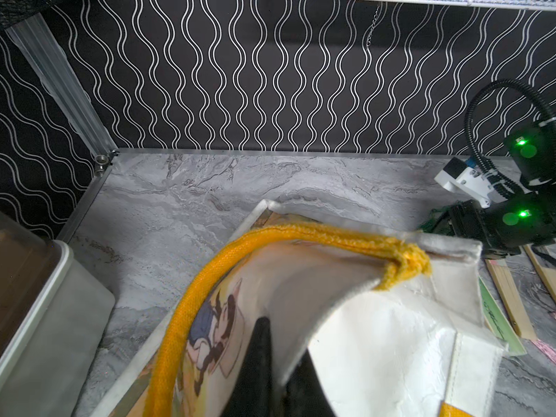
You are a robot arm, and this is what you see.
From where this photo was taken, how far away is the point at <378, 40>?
Around 0.409 m.

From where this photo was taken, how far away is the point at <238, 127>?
Around 0.530 m.

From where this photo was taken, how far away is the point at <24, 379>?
Around 0.211 m.

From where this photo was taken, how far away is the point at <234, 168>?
Around 0.512 m.

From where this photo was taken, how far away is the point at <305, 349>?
Around 0.068 m.

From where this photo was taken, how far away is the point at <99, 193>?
Around 0.460 m.

